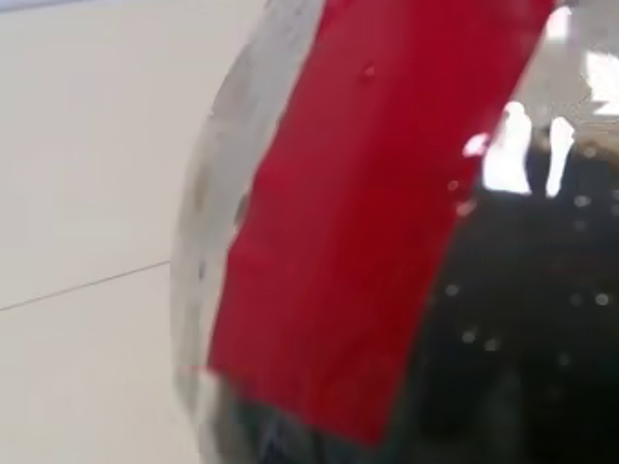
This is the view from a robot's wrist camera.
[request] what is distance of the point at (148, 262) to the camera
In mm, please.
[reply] 273 millimetres or so.
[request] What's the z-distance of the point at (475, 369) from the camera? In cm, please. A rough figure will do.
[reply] 14 centimetres or so.
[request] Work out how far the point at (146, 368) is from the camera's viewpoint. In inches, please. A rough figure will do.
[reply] I'd say 9 inches.
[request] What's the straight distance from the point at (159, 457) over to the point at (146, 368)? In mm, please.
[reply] About 37 millimetres apart.
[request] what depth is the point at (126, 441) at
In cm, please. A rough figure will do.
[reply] 20 centimetres or so.
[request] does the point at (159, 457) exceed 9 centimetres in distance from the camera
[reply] Yes.
